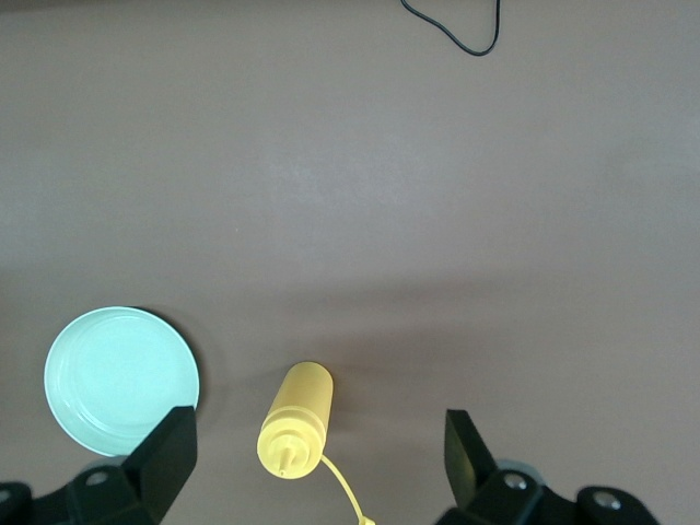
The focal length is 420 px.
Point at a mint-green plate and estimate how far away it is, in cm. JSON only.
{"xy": [120, 369], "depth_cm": 55.2}
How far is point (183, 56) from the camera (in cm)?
52.1
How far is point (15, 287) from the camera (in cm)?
55.2
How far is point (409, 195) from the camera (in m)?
0.532
